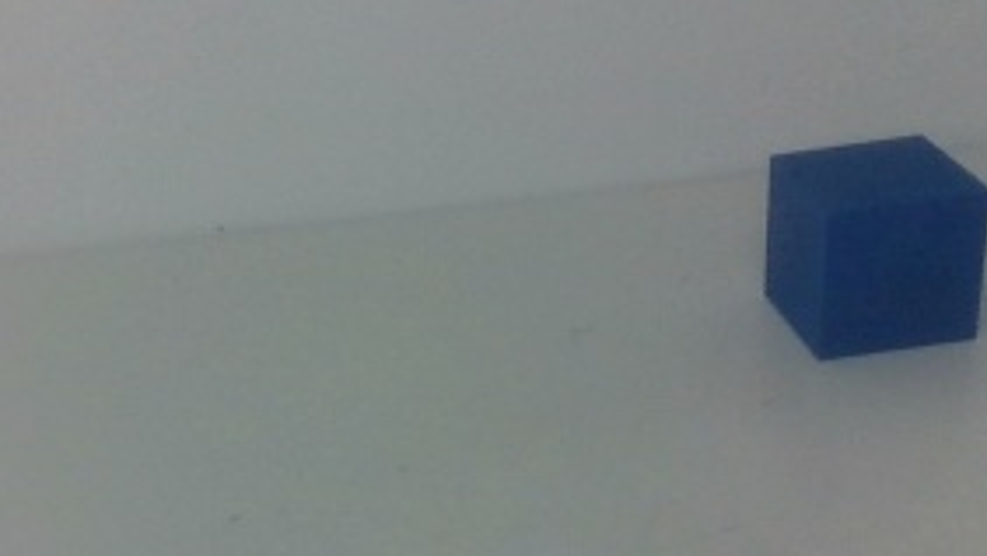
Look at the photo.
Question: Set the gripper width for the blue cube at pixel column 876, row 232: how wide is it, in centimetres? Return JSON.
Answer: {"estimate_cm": 6.9}

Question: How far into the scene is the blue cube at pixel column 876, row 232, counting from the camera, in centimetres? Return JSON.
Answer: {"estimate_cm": 48.6}

